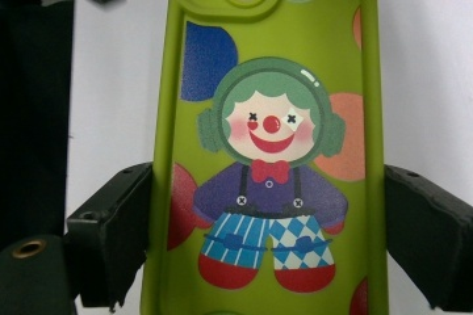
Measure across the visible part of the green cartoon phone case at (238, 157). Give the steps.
Actual size ≈ 6.5 cm
Edge pixels: (154, 157), (381, 157)
Size in the image = 381 - 154 = 227 px
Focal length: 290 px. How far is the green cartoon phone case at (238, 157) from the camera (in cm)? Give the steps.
Distance = focal length * actual size / size in the image = 290 * 6.5 / 227 = 8.3 cm
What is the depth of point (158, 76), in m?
0.193
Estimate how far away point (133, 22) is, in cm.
20.5
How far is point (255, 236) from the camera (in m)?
0.078
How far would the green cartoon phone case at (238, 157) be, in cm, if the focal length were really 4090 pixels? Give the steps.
Distance = focal length * actual size / size in the image = 4090 * 6.5 / 227 = 117.1 cm
